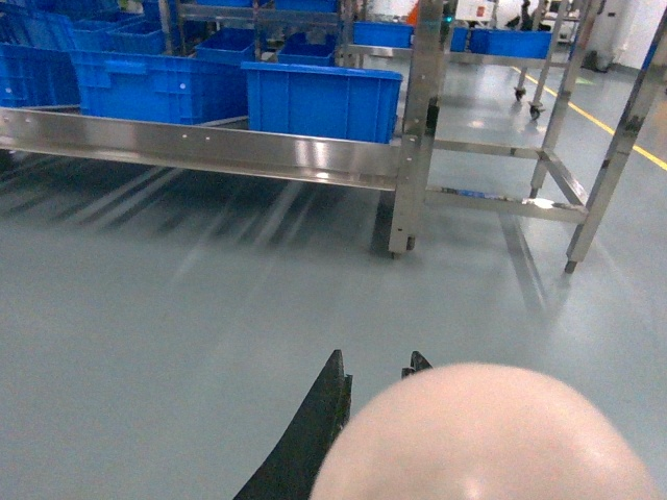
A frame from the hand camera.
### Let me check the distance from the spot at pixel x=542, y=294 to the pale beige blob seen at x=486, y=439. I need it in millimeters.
1175 millimeters

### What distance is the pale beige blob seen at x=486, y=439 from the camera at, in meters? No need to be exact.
0.07 meters

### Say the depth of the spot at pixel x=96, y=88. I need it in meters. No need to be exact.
1.02 meters

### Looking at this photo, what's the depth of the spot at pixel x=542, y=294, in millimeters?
1126 millimeters

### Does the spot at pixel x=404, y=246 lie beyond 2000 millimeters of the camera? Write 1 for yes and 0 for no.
0

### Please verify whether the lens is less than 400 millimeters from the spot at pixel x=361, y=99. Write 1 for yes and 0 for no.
0

